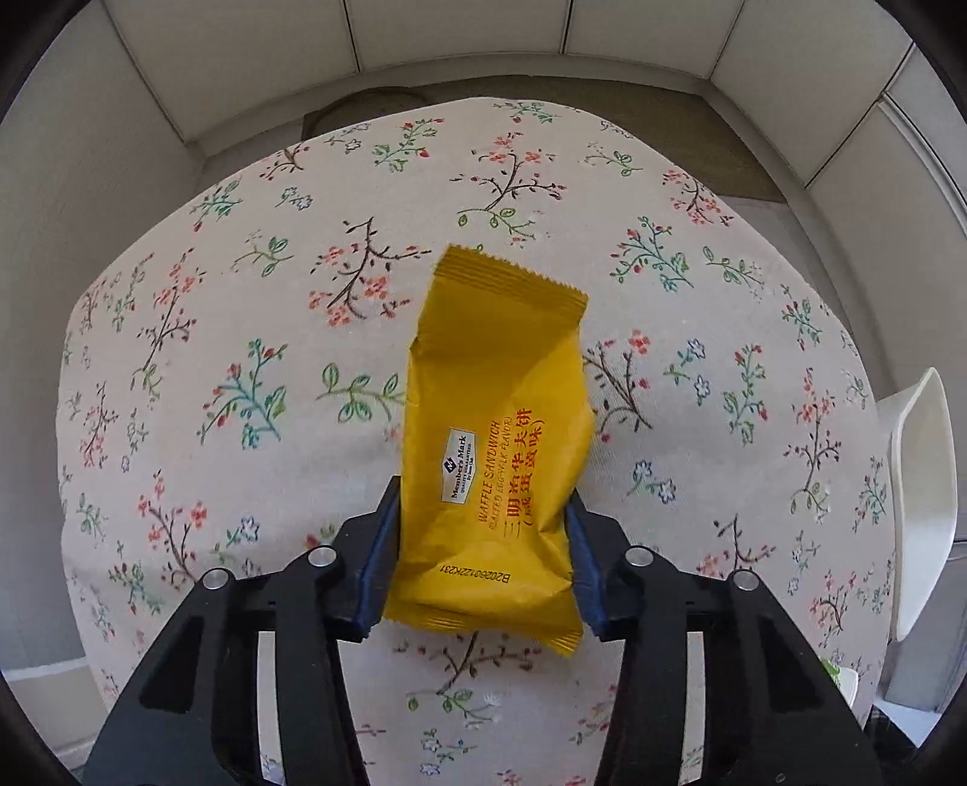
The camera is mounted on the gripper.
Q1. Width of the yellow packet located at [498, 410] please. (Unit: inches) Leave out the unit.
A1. 2.0

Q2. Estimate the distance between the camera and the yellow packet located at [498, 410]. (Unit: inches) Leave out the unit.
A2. 4.4

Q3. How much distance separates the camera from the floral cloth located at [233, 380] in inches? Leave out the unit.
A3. 5.1

